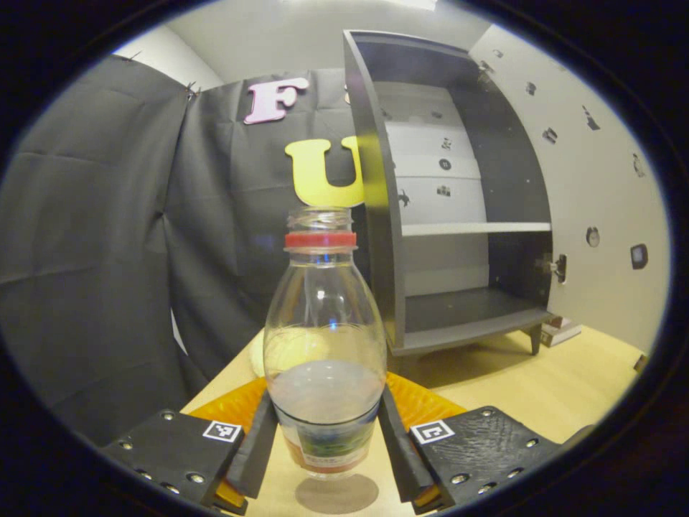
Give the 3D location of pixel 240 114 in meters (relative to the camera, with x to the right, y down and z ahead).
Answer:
(-0.460, -0.760, 0.775)

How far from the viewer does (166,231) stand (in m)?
0.726

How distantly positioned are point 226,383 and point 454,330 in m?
0.520

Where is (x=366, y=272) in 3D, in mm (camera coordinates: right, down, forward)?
(77, 55, 798)

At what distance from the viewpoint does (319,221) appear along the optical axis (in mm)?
92

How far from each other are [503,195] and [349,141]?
599 mm

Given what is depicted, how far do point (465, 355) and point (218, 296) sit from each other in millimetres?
869

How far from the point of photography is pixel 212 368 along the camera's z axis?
0.795 m

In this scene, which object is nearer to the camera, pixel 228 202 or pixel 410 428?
pixel 410 428

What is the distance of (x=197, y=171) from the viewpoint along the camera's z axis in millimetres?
747

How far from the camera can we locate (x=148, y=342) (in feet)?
1.715

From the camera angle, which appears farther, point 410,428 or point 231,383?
point 231,383

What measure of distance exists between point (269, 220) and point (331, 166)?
325 millimetres

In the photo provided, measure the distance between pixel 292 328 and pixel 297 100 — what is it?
114.4cm

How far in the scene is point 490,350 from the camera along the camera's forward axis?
0.482 meters

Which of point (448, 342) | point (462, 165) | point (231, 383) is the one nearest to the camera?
point (448, 342)

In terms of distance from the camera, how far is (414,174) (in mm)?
633

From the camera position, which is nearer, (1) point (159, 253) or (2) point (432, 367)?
(2) point (432, 367)

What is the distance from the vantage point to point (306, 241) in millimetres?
90

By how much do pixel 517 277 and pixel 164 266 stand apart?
119.2 cm

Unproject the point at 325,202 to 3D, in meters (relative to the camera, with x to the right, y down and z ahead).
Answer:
(-0.065, -0.225, 0.790)

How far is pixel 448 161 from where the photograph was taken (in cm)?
63.2

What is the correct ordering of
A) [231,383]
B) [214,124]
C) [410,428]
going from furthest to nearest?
[214,124] → [231,383] → [410,428]
